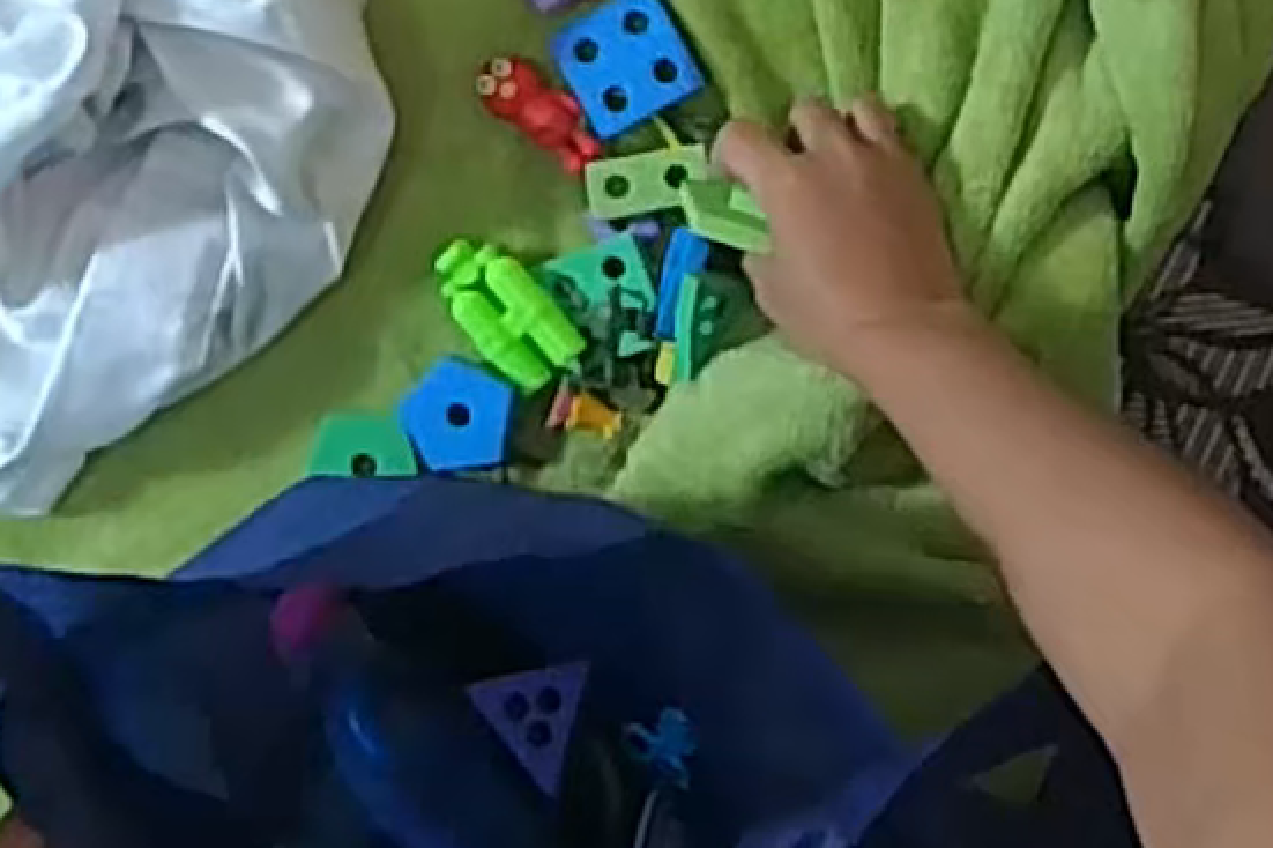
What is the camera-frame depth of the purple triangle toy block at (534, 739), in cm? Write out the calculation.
Edges: (554, 665), (554, 799)
Physical size across the line of sight ≈ 5.3 cm
Size in pixels = 799 − 665 = 134 px
Focal length ≈ 1690 px
Distance = focal length × physical size / size in pixels = 1690 × 5.3 / 134 = 66.8 cm
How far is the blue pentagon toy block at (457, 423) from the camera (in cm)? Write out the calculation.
Edges: (398, 416), (516, 416)
Physical size across the line of sight ≈ 5.1 cm
Size in pixels = 516 − 398 = 118 px
Distance = focal length × physical size / size in pixels = 1690 × 5.1 / 118 = 73.0 cm
